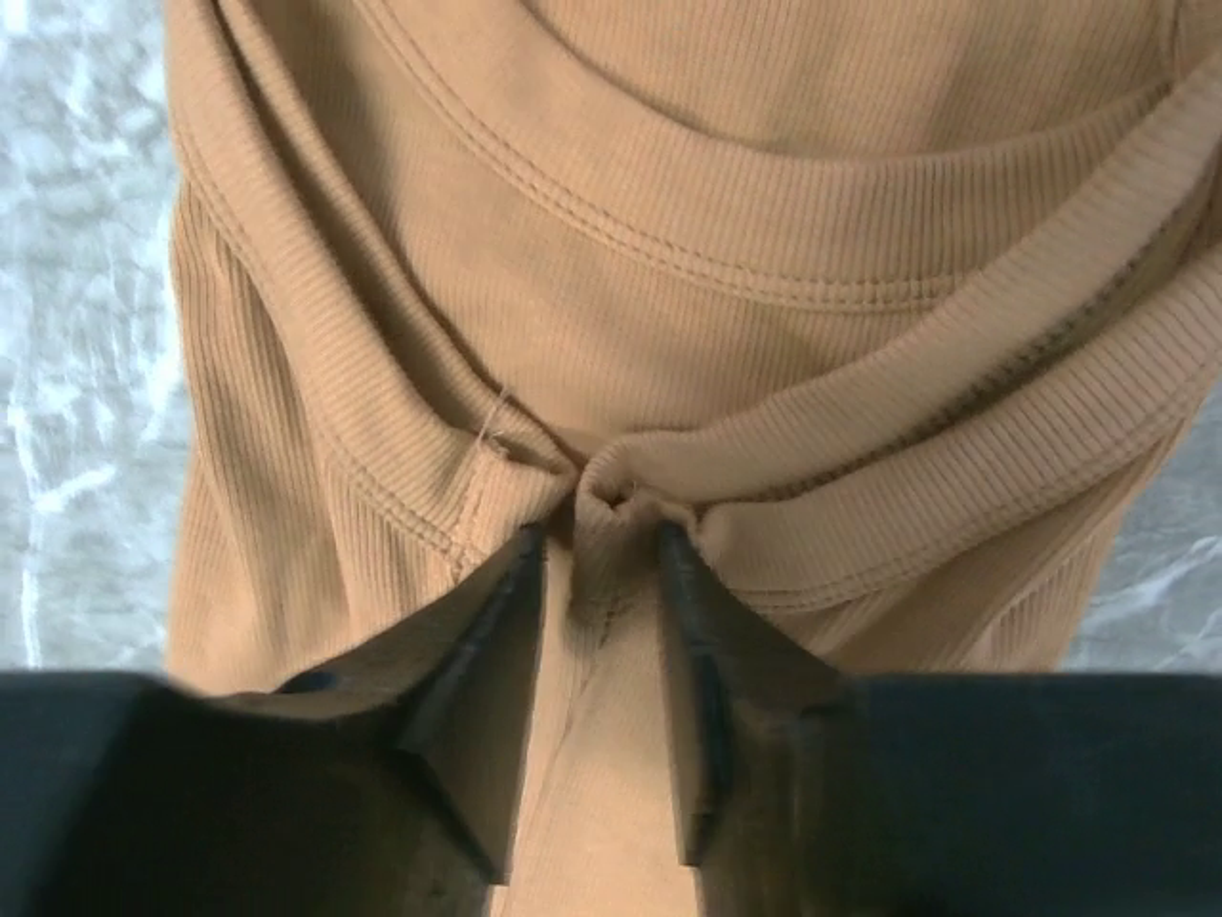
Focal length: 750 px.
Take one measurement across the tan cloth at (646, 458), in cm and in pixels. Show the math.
Actual size: about 18.2 cm
Endpoints: (193, 458), (1165, 458)
Apparent size = 1165 - 193 = 972 px
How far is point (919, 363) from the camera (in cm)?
12.5
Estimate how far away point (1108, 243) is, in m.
0.113
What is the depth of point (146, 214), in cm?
15.3
